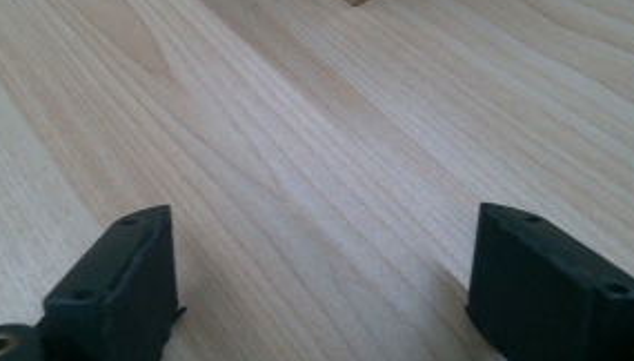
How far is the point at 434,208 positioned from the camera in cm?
12.0

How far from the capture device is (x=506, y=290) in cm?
8.2

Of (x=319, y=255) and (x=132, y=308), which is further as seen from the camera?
(x=319, y=255)

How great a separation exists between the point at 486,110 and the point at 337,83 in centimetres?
4.2

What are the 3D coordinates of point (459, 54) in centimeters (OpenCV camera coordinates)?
(4.2, -3.7, 14.9)

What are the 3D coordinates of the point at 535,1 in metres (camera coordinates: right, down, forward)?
(0.071, -0.058, 0.165)

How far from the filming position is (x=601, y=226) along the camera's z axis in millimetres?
120

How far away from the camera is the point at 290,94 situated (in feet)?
0.45

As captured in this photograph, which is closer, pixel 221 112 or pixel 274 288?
pixel 274 288

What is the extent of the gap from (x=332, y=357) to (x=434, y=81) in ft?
0.28

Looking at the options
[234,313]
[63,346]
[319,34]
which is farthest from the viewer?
[319,34]

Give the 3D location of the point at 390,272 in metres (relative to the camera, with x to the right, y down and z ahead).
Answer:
(0.016, 0.021, 0.110)

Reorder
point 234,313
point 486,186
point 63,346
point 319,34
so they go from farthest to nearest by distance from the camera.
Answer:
point 319,34 → point 486,186 → point 234,313 → point 63,346

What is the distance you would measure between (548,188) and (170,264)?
0.310 feet

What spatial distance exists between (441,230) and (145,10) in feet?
0.37

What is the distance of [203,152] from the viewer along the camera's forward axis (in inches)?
4.90

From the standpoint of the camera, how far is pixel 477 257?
0.09 metres

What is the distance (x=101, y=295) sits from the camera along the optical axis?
0.197 feet

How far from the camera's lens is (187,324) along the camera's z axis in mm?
100

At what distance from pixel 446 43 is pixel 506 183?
5.0cm

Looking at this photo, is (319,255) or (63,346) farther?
(319,255)

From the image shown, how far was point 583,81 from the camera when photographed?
14.6 centimetres
